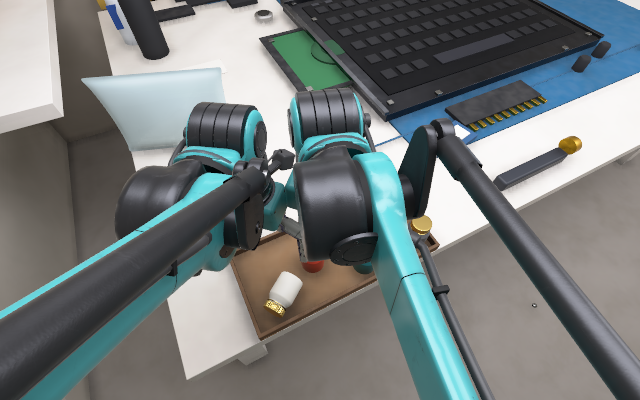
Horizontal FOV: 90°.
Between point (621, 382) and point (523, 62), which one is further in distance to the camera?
point (523, 62)

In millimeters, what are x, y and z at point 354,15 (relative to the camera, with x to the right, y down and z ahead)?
(153, -816, 1410)

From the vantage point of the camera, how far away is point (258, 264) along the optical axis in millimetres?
782

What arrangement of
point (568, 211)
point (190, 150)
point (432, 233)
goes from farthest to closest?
point (568, 211), point (432, 233), point (190, 150)

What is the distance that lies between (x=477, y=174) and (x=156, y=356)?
1.541m

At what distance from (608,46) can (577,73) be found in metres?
0.184

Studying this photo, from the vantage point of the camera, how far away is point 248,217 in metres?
0.241

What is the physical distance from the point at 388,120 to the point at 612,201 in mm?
1645

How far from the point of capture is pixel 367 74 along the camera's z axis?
116.8cm

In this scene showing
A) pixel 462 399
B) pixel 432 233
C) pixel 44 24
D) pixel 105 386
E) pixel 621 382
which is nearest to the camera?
pixel 621 382

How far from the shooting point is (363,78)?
115.8cm

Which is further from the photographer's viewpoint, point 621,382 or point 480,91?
point 480,91

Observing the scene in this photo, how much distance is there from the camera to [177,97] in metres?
0.848

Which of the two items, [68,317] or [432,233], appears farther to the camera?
[432,233]

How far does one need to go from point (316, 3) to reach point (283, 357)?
1.573 meters

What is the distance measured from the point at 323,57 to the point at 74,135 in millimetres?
1754

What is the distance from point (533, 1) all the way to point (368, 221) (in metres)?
1.864

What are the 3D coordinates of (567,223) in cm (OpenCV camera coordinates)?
(134.4, 12.8, 173.3)

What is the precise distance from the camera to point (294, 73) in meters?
1.189

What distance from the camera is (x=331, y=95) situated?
29.7 cm

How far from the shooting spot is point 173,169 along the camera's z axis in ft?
0.855

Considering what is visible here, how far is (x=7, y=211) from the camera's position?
1.220m

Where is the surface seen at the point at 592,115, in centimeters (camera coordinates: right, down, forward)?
(95.8, -29.7, 112.1)
